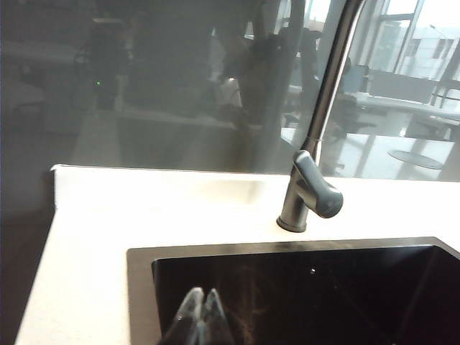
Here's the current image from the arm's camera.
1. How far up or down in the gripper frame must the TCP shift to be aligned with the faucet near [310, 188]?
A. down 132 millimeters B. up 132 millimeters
A
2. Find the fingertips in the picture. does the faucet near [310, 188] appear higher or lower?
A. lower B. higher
B
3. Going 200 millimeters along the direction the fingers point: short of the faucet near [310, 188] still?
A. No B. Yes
B
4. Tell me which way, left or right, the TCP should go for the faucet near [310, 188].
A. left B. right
B
